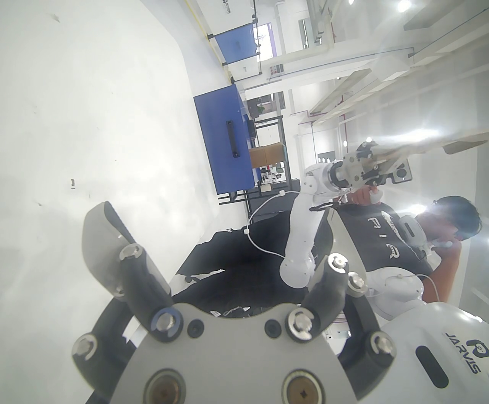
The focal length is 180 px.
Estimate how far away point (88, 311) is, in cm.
18.5
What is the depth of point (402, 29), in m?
3.909
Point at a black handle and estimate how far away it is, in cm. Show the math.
Location: (228, 122)
Edges: (228, 120), (236, 157)
Size in the image = sqrt((236 - 228)**2 + (157 - 120)**2) = 38 px
Real size ~ 14.2 cm
Distance = focal length * real size / size in the image = 180 * 14.2 / 38 = 67.3 cm
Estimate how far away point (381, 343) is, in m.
0.063
